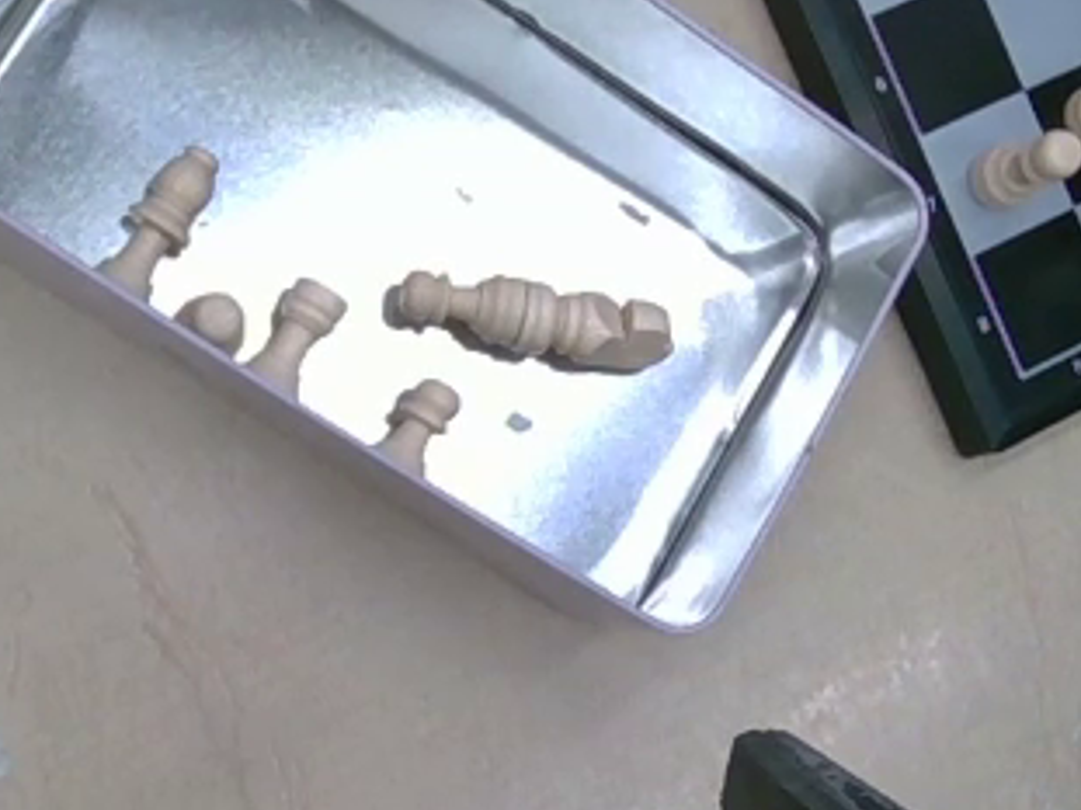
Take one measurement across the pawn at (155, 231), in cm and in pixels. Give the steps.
Actual span ≈ 3.4 cm
Endpoints: (123, 283), (206, 150)
Span in the image = √((206 − 123)² + (283 − 150)²) = 157 px
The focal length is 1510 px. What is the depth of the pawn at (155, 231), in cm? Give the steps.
Distance from the camera = focal length × actual span / span in the image = 1510 × 3.4 / 157 = 32.7 cm
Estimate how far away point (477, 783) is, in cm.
35.2
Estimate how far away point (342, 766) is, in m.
0.345
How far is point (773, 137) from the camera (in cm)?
33.8
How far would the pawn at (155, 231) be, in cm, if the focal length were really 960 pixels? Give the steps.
Distance from the camera = focal length × actual span / span in the image = 960 × 3.4 / 157 = 20.8 cm
